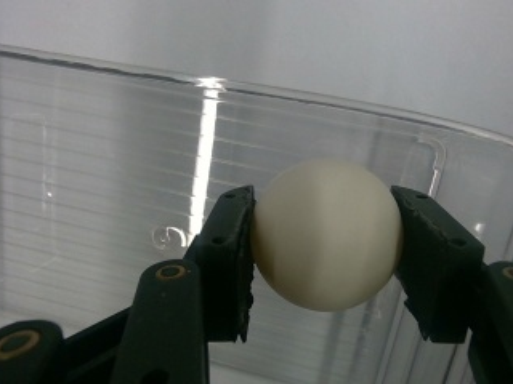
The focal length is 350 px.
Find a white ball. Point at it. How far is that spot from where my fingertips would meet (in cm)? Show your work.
Where the fingertips would meet: at (321, 215), depth ≈ 11.4 cm
White ball: at (327, 226), depth ≈ 8.0 cm
Forward = object depth - fingertip depth = 8.0 - 11.4 = -3.4 cm
Right of the fingertips ≈ -0.1 cm
Down from the fingertips ≈ 0.0 cm
Distance = √(forward² + right² + down²) = √((-3.4)² + (-0.1)² + 0.0²) = 3.4 cm
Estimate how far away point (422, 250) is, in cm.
8.0
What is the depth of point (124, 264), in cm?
19.8
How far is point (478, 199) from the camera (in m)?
0.162
